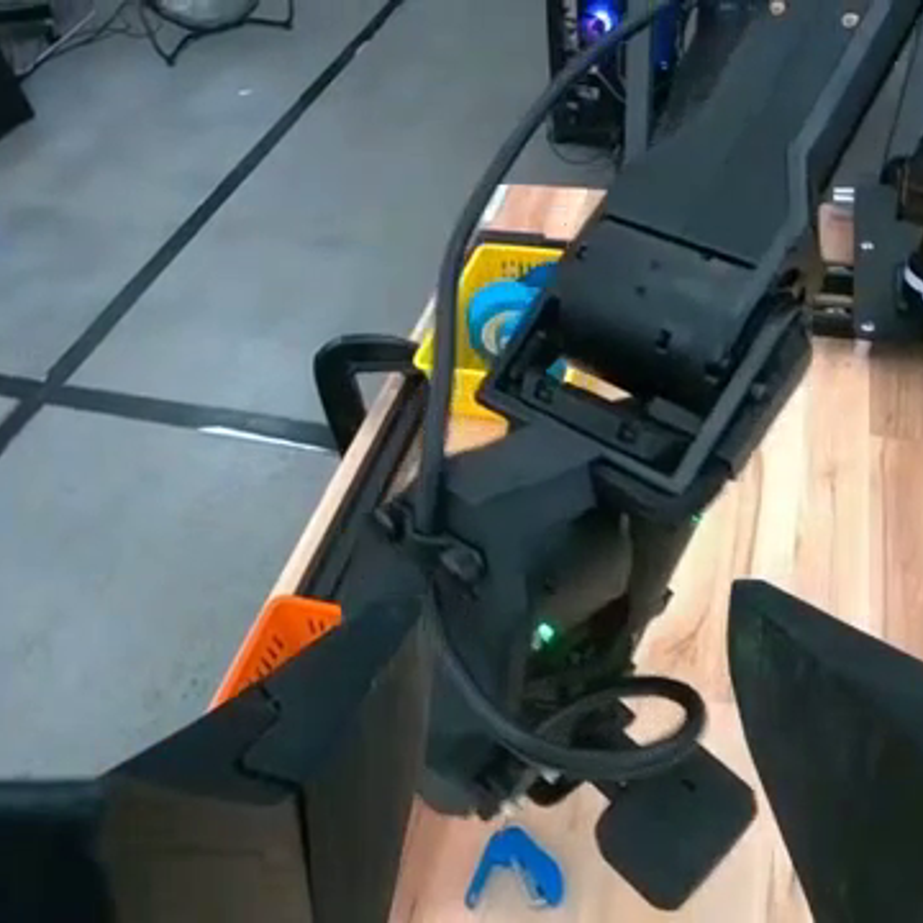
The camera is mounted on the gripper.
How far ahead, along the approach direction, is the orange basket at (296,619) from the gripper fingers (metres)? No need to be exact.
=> 0.31
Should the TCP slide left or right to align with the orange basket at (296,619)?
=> left
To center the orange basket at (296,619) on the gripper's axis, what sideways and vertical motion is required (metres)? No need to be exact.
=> 0.13 to the left, then 0.18 down
